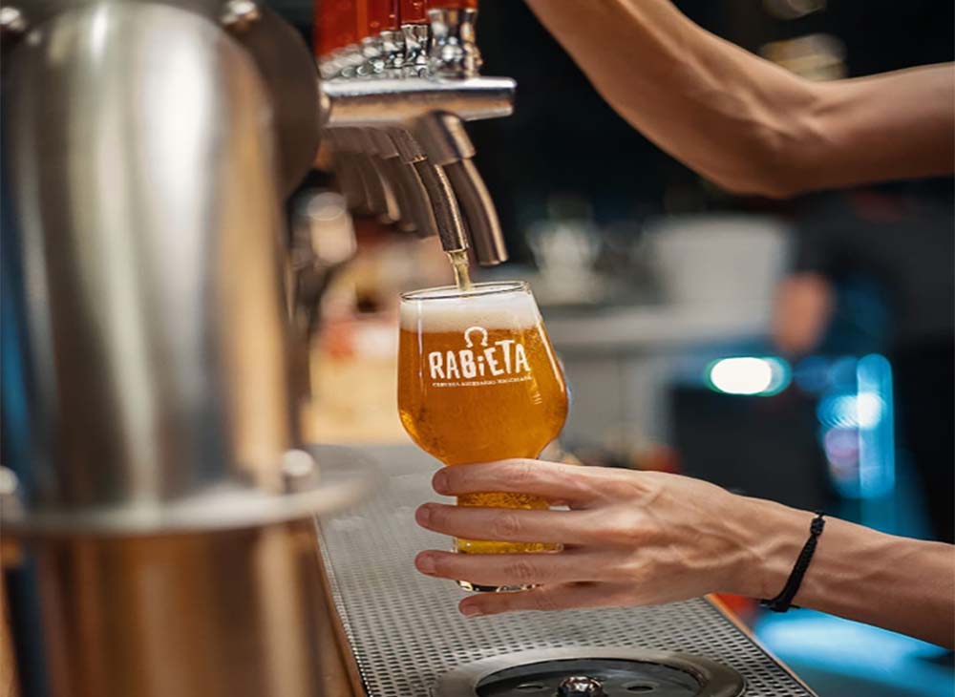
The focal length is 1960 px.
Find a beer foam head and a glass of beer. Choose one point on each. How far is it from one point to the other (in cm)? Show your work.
Beer foam head: pixel (470, 308), depth ≈ 98.0 cm
Glass of beer: pixel (478, 387), depth ≈ 97.5 cm
Offset in the image plane ≈ 3.9 cm
Depth offset = 98.0 - 97.5 = 0.5 cm
Distance = √(offset in the image plane² + depth offset²) = √(3.9² + 0.5²) = 3.9 cm
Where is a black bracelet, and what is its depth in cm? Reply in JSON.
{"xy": [798, 568], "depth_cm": 104.4}
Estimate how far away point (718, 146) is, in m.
1.467
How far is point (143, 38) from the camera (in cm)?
65.9
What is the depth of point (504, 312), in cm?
98.4
